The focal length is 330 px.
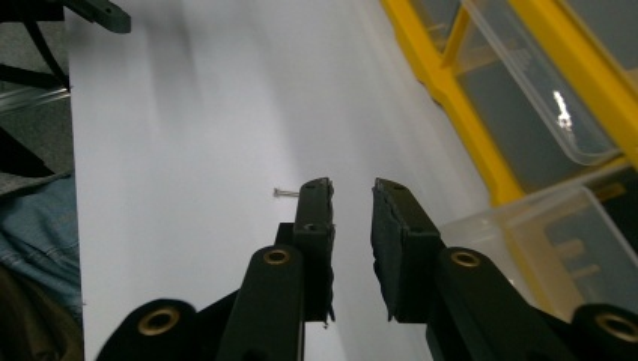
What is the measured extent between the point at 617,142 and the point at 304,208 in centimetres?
12.9

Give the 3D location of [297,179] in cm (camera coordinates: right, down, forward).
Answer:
(-1.6, -0.1, 25.2)

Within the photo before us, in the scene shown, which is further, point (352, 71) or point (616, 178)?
point (352, 71)

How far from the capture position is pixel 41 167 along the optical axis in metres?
0.487

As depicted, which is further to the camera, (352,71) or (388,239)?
(352,71)

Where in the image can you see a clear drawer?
(549, 242)

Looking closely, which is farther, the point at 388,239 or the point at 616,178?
the point at 616,178

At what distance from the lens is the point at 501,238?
0.219 metres

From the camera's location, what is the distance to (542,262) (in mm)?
193

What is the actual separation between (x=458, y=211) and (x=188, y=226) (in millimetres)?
198

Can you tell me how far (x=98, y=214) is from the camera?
25.7cm

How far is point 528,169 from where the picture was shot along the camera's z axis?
0.646ft

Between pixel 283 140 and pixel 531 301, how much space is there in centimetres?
20.5

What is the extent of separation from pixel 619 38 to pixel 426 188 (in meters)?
0.136

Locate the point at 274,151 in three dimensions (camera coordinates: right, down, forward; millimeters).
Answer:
(-35, -24, 263)

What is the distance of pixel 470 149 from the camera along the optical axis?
0.233m

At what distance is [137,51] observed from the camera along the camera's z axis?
0.315m

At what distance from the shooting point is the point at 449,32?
238 mm
